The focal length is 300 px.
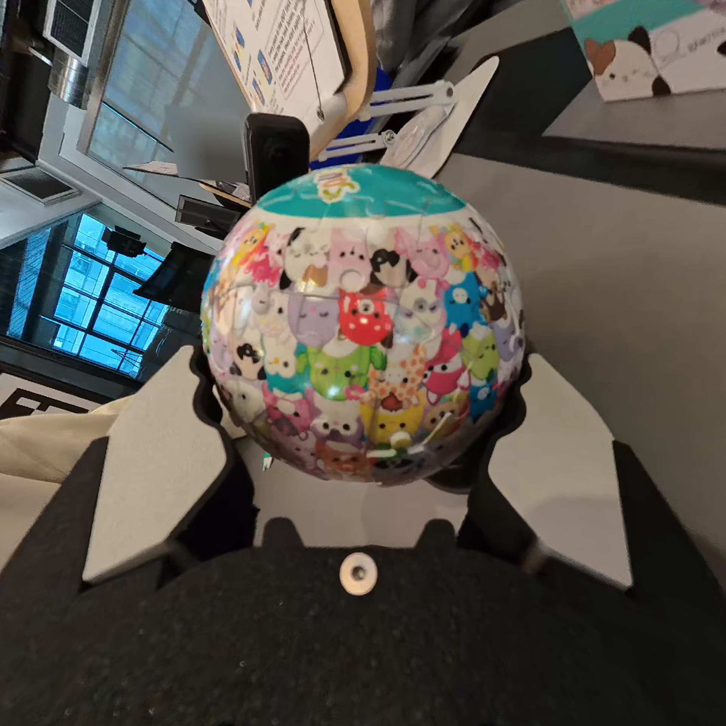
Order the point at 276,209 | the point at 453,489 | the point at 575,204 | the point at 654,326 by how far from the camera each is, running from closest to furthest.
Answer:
the point at 276,209 → the point at 654,326 → the point at 453,489 → the point at 575,204

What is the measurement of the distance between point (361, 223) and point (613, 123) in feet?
0.704

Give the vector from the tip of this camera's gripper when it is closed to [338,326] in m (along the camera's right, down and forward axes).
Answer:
(-0.006, 0.001, -0.064)

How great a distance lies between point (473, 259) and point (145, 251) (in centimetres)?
590.3

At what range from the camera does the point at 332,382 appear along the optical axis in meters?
0.081

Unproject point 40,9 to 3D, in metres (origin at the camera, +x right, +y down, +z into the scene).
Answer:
(-3.163, -3.468, 2.989)

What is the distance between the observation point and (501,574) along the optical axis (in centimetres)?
4.9

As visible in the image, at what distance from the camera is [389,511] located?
7.58 inches

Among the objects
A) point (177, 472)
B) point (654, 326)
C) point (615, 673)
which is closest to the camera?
point (615, 673)

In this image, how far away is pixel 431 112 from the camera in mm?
425

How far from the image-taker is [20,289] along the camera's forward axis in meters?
4.091

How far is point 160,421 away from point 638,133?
268 millimetres

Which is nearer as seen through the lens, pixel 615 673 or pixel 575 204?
pixel 615 673

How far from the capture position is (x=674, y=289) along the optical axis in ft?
0.415

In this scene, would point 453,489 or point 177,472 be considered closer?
point 177,472

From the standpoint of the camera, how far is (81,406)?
2.695 feet

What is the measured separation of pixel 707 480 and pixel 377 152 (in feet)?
2.128

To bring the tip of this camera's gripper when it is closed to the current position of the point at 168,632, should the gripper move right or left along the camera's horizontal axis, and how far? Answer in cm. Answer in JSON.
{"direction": "left", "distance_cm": 2.7}

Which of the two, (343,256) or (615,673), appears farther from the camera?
(343,256)

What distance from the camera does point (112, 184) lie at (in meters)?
4.313

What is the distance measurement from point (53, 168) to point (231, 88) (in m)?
2.466

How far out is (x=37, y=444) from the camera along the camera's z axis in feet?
1.239

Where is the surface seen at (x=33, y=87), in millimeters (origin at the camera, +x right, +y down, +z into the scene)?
(-3622, -3032, 3348)

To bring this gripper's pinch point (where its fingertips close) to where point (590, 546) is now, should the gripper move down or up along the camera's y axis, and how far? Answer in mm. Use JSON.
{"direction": "down", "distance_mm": 44}

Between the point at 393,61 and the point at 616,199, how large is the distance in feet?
3.219

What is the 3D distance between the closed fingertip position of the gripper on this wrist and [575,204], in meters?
0.159

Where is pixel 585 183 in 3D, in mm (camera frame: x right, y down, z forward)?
(134, -108, 184)
